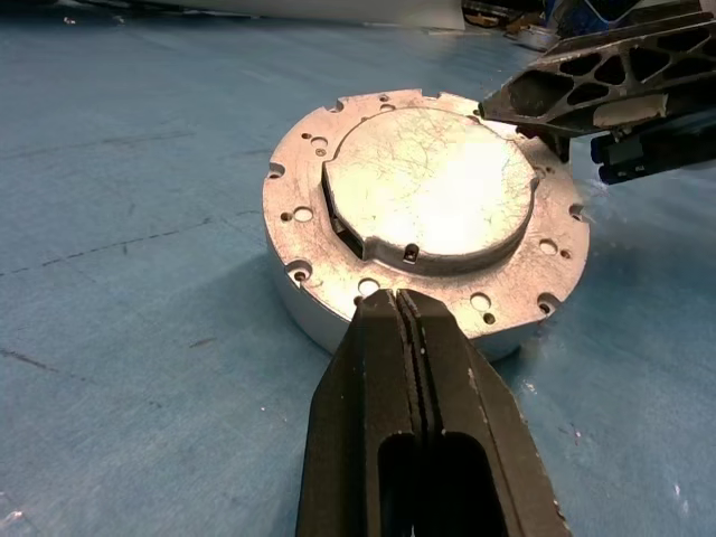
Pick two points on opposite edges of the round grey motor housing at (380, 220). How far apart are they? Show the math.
True size ≈ 9.4 cm
Endpoints: (263, 214), (588, 232)
Size in the image = √((588 - 263)² + (232 - 214)²) = 325 px
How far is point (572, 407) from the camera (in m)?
0.128
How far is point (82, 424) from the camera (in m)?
0.096
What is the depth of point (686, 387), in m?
0.143
